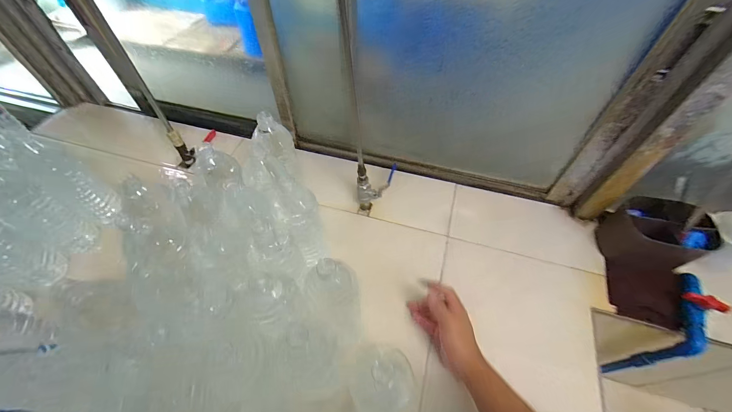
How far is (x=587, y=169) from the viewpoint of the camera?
0.66 meters

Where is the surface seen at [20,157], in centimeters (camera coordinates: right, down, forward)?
(-63.5, -8.9, 56.5)

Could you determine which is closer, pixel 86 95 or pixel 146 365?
pixel 146 365

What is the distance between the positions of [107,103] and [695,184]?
1648 mm

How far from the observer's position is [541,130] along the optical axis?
2.252 feet

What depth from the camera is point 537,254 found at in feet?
2.51

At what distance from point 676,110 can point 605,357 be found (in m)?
0.57

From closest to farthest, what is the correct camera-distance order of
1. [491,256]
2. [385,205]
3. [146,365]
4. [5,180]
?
[146,365] < [5,180] < [491,256] < [385,205]

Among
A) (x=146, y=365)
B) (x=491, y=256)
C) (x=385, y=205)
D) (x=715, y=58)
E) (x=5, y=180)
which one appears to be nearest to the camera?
(x=146, y=365)

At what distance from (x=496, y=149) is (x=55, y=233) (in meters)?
1.00

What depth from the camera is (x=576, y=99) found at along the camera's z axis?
0.60 meters

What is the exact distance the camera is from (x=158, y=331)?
38.4 cm

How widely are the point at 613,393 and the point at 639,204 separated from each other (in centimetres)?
57.9

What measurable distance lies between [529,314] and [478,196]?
0.999 ft

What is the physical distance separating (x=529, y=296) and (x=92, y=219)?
99.9 cm

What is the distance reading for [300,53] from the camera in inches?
26.77

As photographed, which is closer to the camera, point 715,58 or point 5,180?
point 715,58

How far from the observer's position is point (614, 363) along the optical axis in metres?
0.72

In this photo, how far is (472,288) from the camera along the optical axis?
854 mm

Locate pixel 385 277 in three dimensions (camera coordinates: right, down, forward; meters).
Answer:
(0.040, 0.146, 0.625)

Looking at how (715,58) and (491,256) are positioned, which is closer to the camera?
(715,58)

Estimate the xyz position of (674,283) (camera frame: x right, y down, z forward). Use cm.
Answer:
(59.7, 15.0, 59.4)

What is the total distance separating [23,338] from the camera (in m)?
0.43
